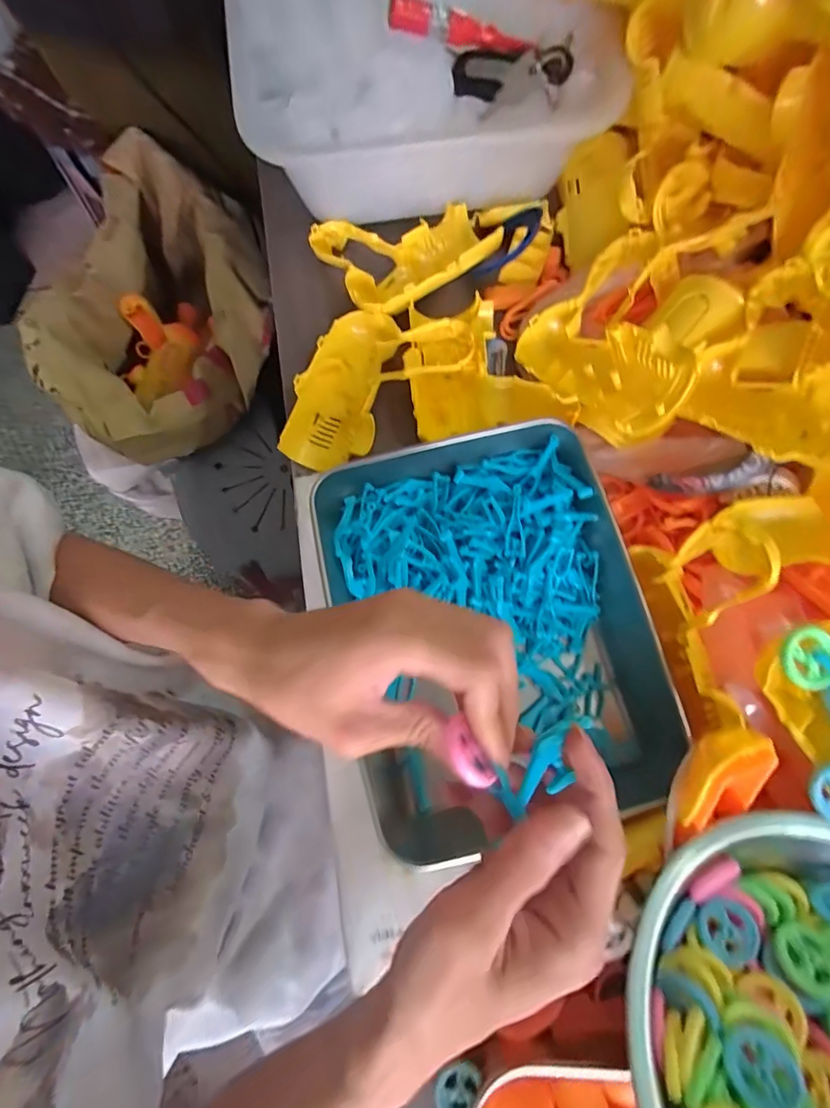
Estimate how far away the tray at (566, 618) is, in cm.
32.8
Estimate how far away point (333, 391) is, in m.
0.355
